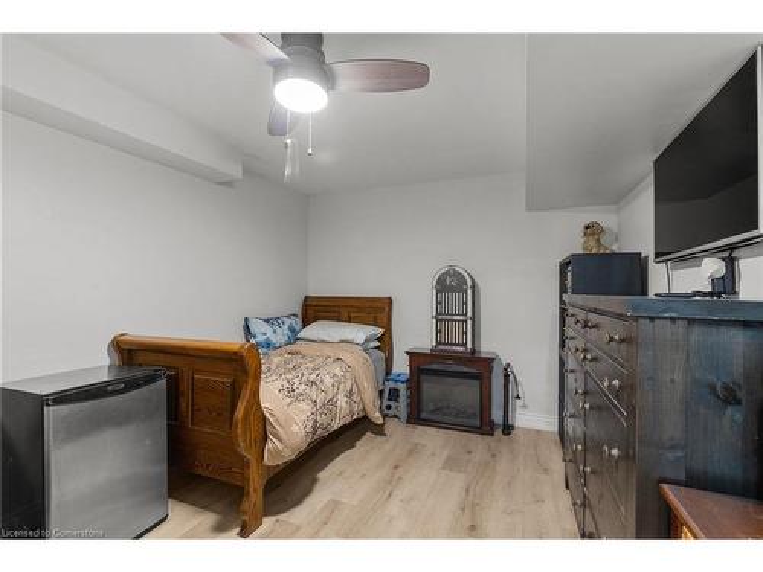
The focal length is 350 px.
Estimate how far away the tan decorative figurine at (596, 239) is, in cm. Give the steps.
Endpoints: (596, 221), (596, 253)
Actual size ≈ 25.8 cm
Size in pixels = 253 - 221 = 32 px
Depth = focal length × actual size / size in pixels = 350 × 25.8 / 32 = 282.2 cm
